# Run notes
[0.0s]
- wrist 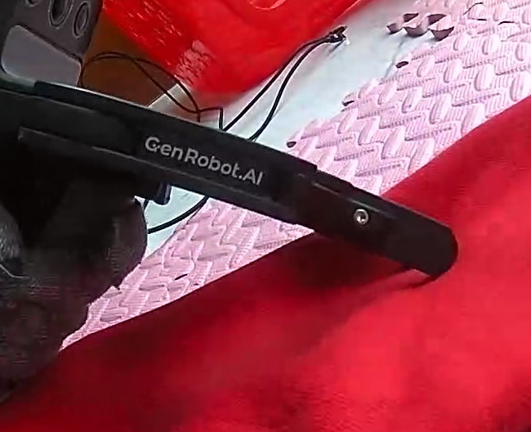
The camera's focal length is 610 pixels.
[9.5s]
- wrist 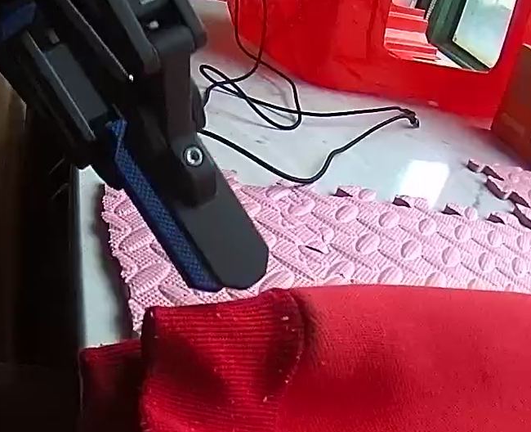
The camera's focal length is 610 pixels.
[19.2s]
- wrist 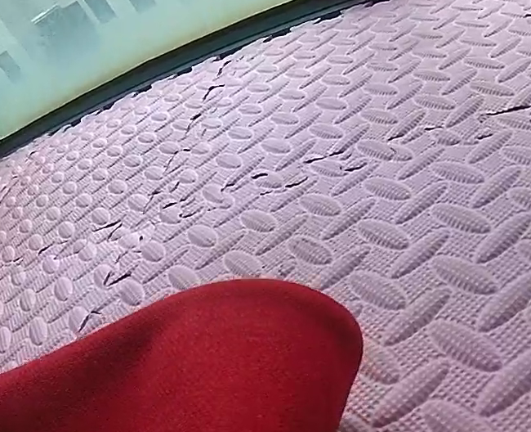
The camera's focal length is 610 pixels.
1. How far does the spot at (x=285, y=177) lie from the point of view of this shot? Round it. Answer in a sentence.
In this image, the depth of the spot at (x=285, y=177) is roughly 15 inches.
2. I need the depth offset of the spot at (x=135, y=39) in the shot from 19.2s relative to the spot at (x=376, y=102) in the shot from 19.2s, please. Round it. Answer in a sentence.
How much farther the spot at (x=135, y=39) in the shot from 19.2s is than the spot at (x=376, y=102) in the shot from 19.2s from the camera: 13 inches.
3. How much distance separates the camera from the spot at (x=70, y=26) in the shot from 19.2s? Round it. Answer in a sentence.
From where the picture was taken, the spot at (x=70, y=26) in the shot from 19.2s is about 29 inches away.
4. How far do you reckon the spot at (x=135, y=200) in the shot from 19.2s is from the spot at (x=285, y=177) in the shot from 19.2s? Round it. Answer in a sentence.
As the crow flies, the spot at (x=135, y=200) in the shot from 19.2s to the spot at (x=285, y=177) in the shot from 19.2s is 5 inches.
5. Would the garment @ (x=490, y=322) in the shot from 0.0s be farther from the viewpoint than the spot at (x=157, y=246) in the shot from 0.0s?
no
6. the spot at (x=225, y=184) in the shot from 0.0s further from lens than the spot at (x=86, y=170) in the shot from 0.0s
no
